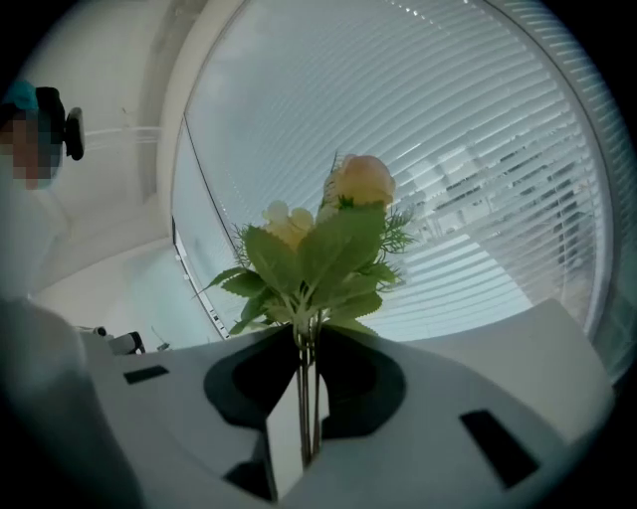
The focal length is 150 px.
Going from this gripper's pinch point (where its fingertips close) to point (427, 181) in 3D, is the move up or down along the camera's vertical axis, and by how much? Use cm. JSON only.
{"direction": "up", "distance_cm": 17.0}

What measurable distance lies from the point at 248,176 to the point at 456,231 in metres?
0.54

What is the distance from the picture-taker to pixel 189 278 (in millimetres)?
1802

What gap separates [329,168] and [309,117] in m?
0.13

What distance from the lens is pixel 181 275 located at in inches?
68.67

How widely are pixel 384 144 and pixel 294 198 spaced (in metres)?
0.23

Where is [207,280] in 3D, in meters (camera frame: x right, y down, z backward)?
(-0.905, 0.243, -1.072)

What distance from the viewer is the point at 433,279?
0.25 metres

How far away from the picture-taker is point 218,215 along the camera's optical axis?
60.6cm

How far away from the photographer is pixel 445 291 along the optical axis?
0.785ft

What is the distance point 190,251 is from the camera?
43.58 inches

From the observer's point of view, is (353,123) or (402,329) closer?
(353,123)

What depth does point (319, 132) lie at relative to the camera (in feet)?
0.87

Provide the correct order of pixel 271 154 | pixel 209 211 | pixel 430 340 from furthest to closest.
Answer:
pixel 209 211
pixel 271 154
pixel 430 340

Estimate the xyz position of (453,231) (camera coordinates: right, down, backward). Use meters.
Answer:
(0.234, -0.035, -0.205)

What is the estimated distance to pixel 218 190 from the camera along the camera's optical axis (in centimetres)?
54.7

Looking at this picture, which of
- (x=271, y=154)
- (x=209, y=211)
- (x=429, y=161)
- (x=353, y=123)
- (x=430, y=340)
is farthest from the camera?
(x=209, y=211)

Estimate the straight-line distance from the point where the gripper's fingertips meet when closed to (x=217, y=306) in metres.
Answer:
1.41

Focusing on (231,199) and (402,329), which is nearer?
(402,329)

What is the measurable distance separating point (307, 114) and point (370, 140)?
0.522 feet

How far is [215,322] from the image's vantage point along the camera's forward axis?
1.85 m

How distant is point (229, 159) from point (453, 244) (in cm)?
68.3

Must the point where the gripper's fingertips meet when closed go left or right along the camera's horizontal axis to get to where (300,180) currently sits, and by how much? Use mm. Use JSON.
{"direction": "left", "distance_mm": 33}

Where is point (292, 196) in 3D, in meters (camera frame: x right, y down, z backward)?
(-0.062, -0.138, -0.360)

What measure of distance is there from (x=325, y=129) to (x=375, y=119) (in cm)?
10.1

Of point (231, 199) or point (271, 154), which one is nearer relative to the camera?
point (271, 154)

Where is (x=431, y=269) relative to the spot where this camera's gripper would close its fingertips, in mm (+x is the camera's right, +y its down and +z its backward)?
(225, -18, -139)
